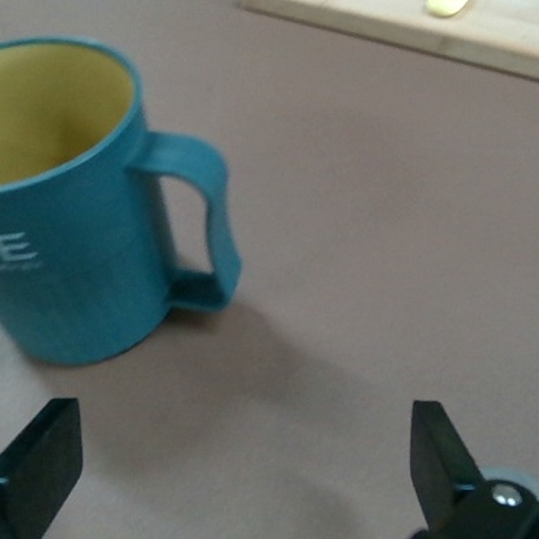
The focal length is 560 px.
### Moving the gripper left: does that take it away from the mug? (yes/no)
No.

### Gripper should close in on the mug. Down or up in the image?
Up.

